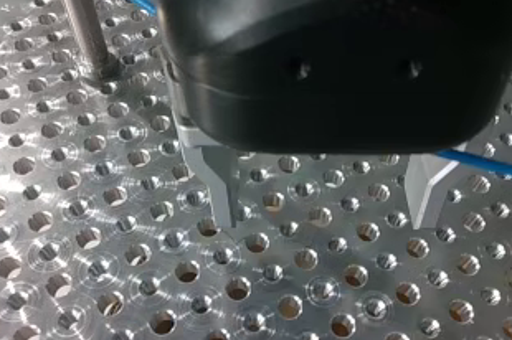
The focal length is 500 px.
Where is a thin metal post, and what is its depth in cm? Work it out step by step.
Position in the image: (86, 30)
Edges: (72, 30), (97, 21)
Span in pixels = √((97 − 72)² + (30 − 21)²) = 27 px
True span ≈ 1.1 cm
Depth = focal length × true span ÷ span in pixels = 500 × 1.1 ÷ 27 = 20.4 cm
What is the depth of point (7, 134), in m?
0.214
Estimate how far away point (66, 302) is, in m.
0.178
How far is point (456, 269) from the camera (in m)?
0.196
